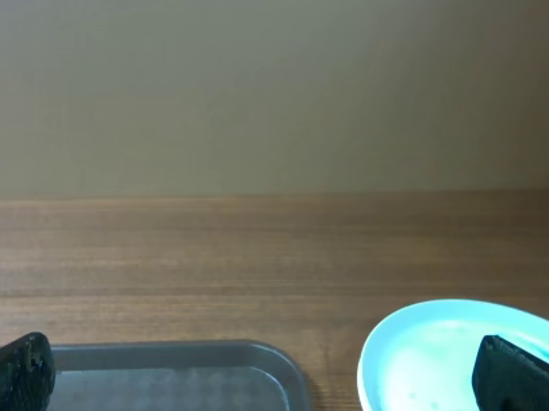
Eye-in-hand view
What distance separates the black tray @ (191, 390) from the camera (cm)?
31.8 cm.
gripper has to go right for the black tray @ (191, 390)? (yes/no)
No.
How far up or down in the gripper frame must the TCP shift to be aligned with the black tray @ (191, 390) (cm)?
Down 19.1 cm.
